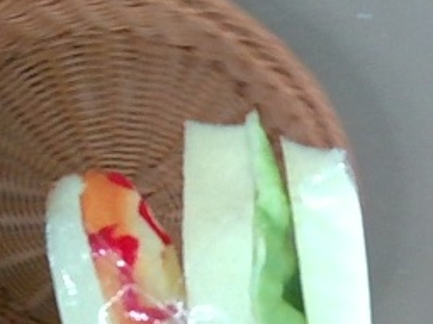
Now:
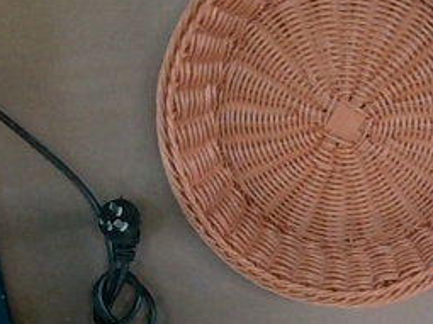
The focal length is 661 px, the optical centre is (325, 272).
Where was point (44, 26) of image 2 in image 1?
out of view
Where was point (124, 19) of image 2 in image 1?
out of view
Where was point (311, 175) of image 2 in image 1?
hidden
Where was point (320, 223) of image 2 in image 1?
hidden
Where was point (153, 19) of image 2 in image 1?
out of view
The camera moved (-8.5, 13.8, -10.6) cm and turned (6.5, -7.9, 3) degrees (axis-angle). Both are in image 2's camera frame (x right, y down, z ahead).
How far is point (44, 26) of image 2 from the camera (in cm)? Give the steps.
Match in image 1: out of view, so can't triangulate
Estimated depth: about 55.0 cm
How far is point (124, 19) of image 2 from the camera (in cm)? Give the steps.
Match in image 1: out of view, so can't triangulate
Estimated depth: about 54.3 cm
